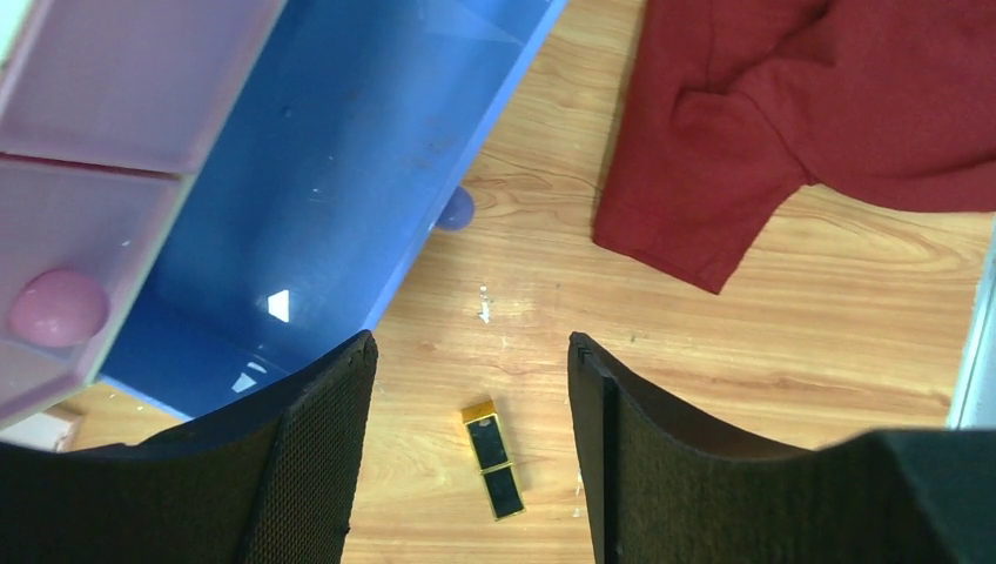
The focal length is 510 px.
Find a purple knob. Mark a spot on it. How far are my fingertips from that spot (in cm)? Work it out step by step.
Where the fingertips would meet: pixel (473, 345), depth ~ 14.9 cm
Purple knob: pixel (60, 308), depth ~ 12.0 cm
Ahead = object depth - fingertip depth = 12.0 - 14.9 = -2.9 cm
Right of the fingertips ~ -9.8 cm
Down from the fingertips ~ -1.2 cm
Straight-line distance = sqrt(ahead**2 + right**2 + down**2) = sqrt((-2.9)**2 + (-9.8)**2 + (-1.2)**2) = 10.3 cm
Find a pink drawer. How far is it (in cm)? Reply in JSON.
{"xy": [85, 217], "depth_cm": 12.2}
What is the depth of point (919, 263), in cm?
37.3
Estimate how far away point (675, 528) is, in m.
0.06
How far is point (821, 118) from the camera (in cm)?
32.5
